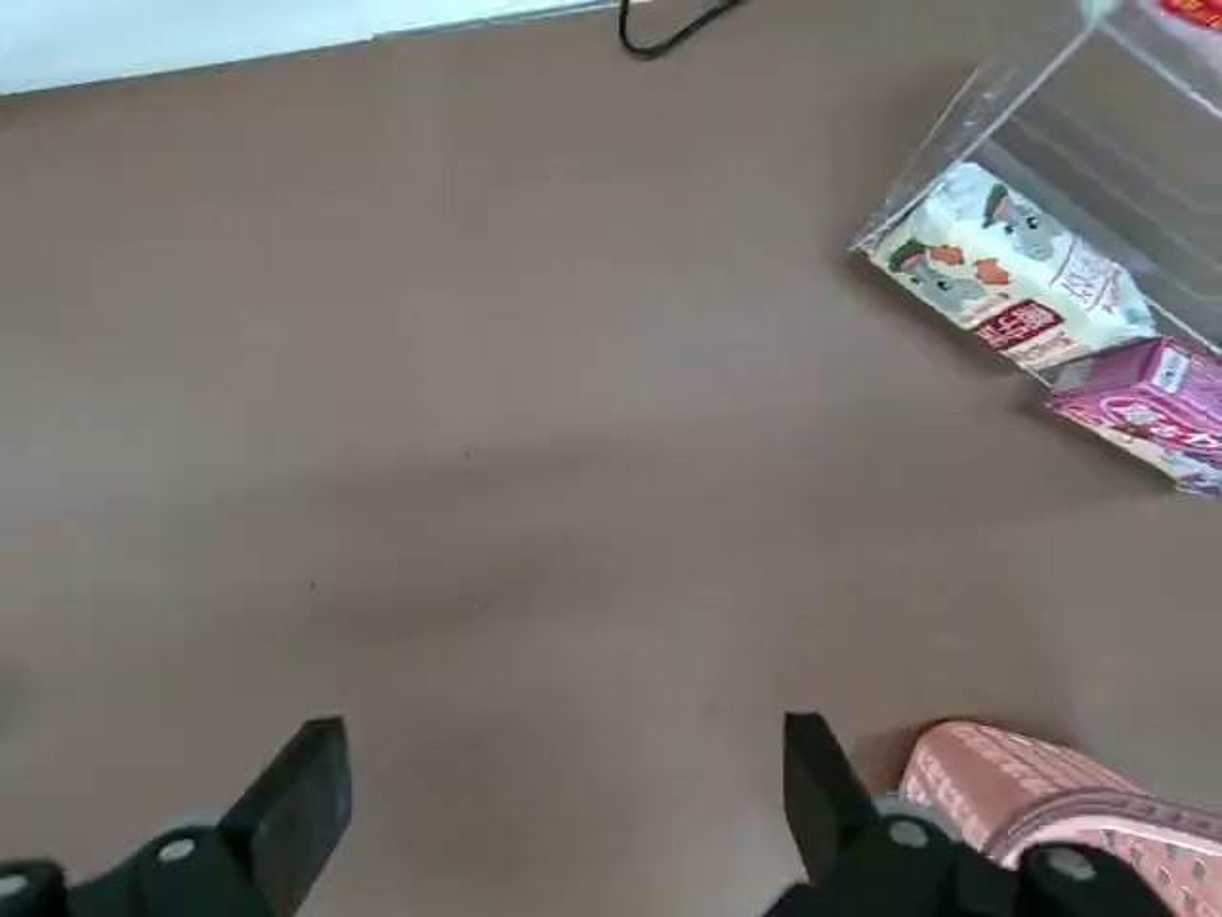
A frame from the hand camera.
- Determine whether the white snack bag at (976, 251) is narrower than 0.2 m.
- yes
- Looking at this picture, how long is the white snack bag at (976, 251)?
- Approximately 0.151 m.
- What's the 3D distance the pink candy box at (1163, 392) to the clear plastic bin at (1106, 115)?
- Around 0.163 m, point to point.
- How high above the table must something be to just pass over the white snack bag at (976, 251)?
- It reaches 0.116 m.
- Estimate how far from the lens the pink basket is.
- The pink basket sits about 0.451 m away.
